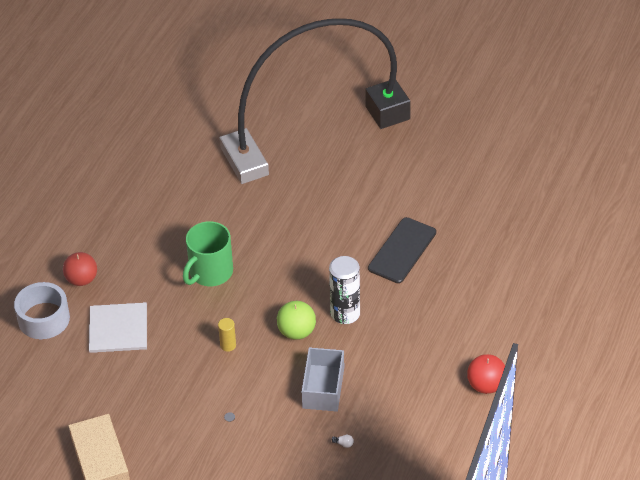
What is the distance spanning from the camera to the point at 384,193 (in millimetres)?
3708

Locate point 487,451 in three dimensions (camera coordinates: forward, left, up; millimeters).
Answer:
(2798, -240, -304)

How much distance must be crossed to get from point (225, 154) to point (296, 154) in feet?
0.451

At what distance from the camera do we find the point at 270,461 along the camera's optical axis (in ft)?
10.851

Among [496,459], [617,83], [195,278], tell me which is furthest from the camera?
[617,83]

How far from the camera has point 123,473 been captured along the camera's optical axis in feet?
10.700

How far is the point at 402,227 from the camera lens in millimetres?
3639

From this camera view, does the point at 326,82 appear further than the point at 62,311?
Yes

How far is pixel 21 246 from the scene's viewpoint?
143.39 inches

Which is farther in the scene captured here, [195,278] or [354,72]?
[354,72]

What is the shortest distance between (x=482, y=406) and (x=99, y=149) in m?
0.953

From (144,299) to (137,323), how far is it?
6.3cm

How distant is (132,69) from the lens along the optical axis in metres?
3.950

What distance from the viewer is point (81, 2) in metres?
4.088

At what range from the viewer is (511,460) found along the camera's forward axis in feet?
10.815

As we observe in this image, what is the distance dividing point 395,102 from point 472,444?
784 mm

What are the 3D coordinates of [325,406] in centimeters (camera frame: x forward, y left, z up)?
(336.6, -0.9, -28.7)

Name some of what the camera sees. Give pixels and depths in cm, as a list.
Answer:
- tray (323, 379): 341.6 cm
- cylinder (227, 334): 342.8 cm
